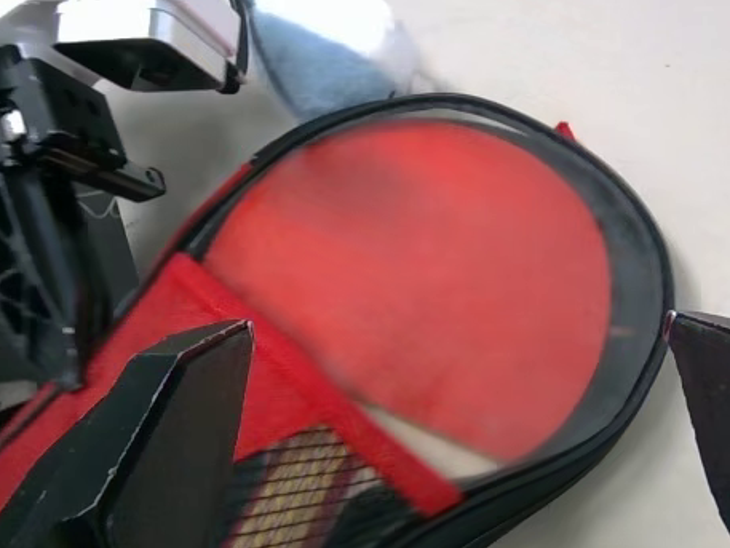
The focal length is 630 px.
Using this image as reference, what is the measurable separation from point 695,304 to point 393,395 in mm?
123

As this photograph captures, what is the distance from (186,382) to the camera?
7.7 cm

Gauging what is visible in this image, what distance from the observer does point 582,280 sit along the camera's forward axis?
0.245m

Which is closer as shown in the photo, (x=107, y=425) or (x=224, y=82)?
(x=107, y=425)

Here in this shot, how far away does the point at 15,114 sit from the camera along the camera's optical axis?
19.8 centimetres

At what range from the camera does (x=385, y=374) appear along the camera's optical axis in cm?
23.5

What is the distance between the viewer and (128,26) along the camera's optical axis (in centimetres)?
19.8

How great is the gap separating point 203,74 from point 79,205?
6.4 cm

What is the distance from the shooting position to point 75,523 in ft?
0.189

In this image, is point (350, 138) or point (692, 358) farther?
point (350, 138)

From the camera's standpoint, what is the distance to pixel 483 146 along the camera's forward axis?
0.940 ft

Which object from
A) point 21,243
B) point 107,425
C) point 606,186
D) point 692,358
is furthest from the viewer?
point 606,186

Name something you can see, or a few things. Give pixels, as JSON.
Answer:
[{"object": "table tennis paddle", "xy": [427, 274]}]

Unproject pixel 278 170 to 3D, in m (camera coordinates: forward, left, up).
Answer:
(0.288, 0.039, 0.047)

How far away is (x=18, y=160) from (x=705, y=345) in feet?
0.641

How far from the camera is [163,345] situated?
0.278 ft

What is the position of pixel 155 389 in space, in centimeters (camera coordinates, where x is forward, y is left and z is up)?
(7.2, 2.4, -1.3)

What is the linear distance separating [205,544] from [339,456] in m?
0.140
